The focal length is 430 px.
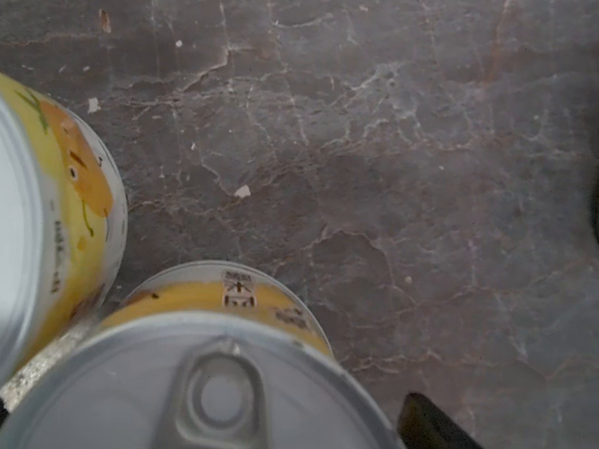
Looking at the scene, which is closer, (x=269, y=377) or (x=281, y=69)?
(x=269, y=377)

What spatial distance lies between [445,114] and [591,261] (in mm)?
57

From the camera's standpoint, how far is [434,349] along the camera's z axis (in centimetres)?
14.2

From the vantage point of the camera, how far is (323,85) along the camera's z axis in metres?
0.13

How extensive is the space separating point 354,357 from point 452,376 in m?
0.03

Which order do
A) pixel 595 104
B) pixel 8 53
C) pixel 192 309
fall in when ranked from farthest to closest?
pixel 595 104, pixel 8 53, pixel 192 309

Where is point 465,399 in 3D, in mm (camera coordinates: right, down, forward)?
(45, 46, 144)

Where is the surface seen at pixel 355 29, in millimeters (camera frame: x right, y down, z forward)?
(16, -56, 133)

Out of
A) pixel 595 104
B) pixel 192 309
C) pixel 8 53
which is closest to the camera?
pixel 192 309

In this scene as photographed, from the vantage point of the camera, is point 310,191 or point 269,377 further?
point 310,191

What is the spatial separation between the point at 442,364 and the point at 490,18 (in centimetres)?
9.7

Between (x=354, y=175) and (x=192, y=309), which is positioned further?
(x=354, y=175)

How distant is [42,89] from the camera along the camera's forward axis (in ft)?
0.39

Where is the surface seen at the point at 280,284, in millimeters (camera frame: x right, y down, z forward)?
(-7, 16, 132)

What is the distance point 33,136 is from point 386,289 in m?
0.10

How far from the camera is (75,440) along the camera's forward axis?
6.8cm

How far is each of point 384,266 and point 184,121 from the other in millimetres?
72

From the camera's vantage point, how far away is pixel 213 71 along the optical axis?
0.416 ft

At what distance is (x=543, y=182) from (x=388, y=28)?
0.06m

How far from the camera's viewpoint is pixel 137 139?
124 mm

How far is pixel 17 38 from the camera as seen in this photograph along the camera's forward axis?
11.6cm

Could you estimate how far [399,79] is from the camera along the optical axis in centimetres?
13.6

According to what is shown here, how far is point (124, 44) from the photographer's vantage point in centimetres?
12.2
